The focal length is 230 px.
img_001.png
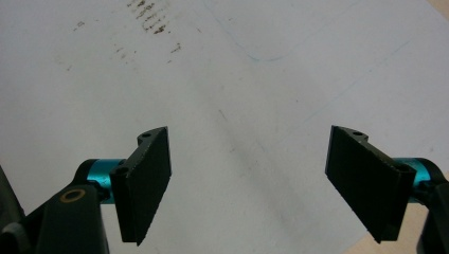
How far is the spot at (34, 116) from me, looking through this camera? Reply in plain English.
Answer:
It's 0.270 meters away.
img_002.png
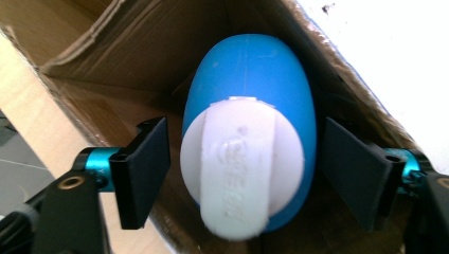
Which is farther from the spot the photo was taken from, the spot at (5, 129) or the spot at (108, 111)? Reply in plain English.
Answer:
The spot at (5, 129) is farther.
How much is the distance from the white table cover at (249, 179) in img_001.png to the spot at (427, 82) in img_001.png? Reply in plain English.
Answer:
Just about 0.217 meters.
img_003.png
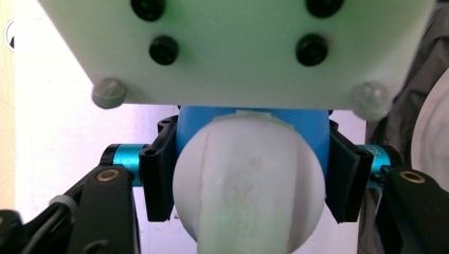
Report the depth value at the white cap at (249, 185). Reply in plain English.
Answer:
Roughly 0.056 meters.
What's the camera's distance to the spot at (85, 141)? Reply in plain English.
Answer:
The depth is 0.333 meters.
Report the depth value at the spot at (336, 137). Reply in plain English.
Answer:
Depth: 0.090 meters.
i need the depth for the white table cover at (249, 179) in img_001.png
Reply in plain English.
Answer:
I'd estimate 0.240 meters.
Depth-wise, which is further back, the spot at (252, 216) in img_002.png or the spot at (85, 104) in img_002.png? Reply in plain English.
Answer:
The spot at (85, 104) in img_002.png is the farther one.
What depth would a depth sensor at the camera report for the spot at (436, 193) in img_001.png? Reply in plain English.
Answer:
0.063 meters from the camera.
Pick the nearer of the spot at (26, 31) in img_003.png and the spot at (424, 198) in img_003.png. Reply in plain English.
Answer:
Should be the spot at (424, 198) in img_003.png.
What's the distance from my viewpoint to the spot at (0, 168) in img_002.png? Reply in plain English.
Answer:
The spot at (0, 168) in img_002.png sits about 1.143 meters away.
